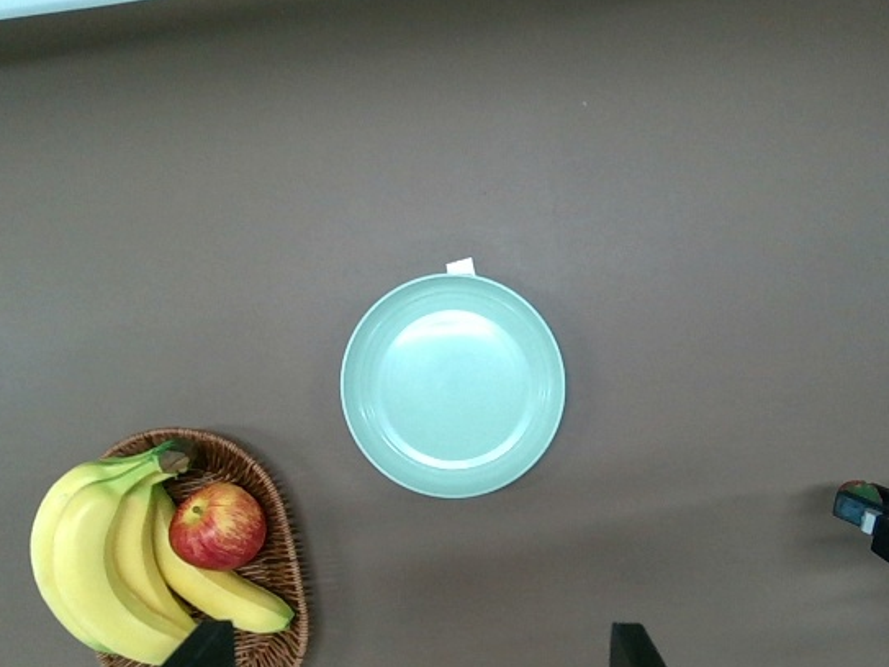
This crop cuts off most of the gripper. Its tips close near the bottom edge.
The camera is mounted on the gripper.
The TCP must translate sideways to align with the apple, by 7.8 inches left.
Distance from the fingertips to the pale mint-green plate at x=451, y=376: 16.5 inches.
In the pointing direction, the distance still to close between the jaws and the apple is 14.2 inches.
